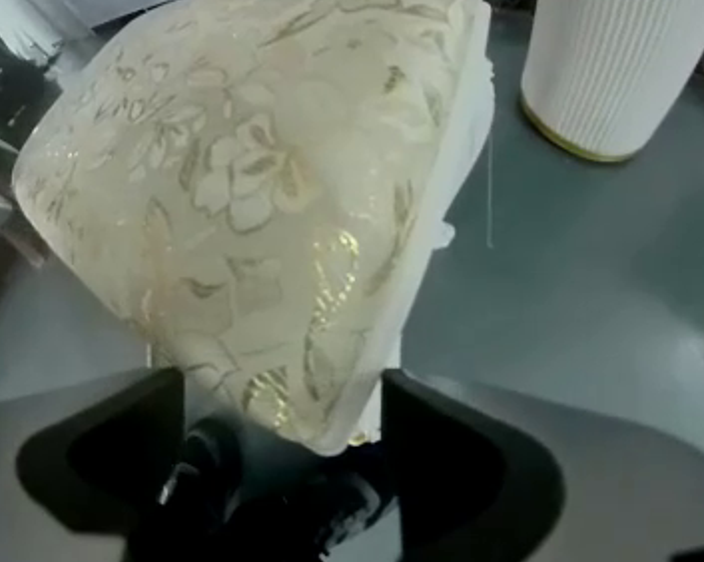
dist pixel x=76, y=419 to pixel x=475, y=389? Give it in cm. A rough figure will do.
9 cm
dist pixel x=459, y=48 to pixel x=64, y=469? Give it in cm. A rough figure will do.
18 cm
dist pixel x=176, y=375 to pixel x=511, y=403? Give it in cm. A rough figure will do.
9 cm
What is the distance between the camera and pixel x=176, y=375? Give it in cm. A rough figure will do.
8 cm
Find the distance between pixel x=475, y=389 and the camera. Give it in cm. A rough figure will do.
8 cm
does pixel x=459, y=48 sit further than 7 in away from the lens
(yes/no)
no
